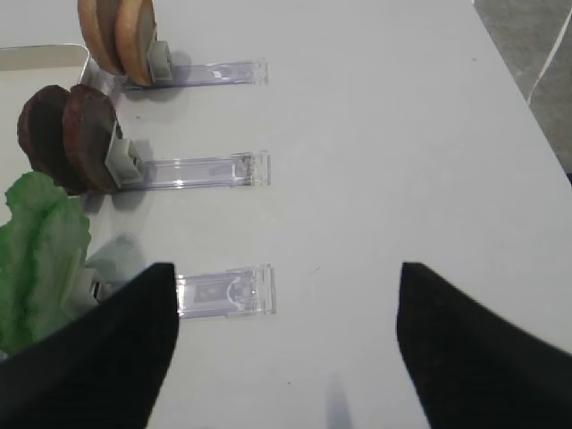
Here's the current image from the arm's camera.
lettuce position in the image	(37, 242)
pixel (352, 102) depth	46 centimeters
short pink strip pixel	Not in this picture
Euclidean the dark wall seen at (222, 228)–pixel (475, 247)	Not in the image
